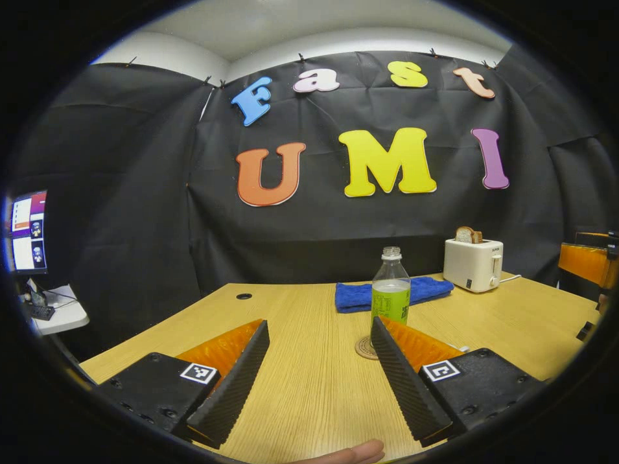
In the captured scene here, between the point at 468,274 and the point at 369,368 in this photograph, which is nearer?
the point at 369,368

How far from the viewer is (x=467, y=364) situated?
0.053 metres

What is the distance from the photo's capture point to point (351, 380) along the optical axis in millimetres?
207

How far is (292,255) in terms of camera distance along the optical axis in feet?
2.375

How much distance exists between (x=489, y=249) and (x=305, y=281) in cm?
61.8

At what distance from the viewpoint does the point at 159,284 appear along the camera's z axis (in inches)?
23.76

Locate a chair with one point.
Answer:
(590,262)

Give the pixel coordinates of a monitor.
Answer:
[28, 231]

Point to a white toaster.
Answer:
[474,263]

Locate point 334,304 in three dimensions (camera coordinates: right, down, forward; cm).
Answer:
(6.3, 21.2, 49.7)

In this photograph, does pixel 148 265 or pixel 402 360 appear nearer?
pixel 402 360

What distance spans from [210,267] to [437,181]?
3.124 ft

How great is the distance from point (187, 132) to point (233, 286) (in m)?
0.820

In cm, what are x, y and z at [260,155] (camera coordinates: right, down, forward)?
(-19.6, -34.8, 76.2)

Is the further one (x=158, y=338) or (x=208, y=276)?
(x=208, y=276)

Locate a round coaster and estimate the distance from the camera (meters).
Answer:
(364,349), 0.276 meters

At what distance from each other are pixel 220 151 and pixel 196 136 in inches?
8.33

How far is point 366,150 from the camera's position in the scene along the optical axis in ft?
2.165

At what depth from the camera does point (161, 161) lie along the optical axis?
25.35 inches

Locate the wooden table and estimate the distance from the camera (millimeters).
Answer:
[305,382], 210 millimeters

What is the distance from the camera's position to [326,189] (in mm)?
700

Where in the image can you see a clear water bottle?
(391, 287)

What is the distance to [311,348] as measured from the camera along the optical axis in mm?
302
